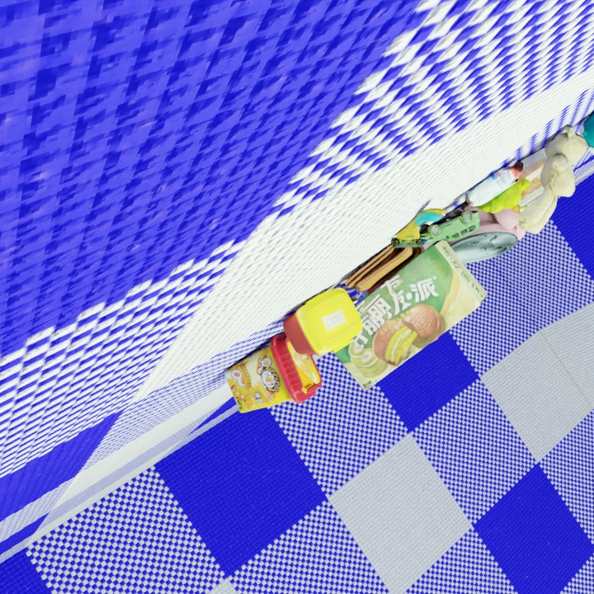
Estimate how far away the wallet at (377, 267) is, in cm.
111.2
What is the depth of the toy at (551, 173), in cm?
106.3
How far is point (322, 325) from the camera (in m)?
1.037
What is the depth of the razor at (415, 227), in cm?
94.2
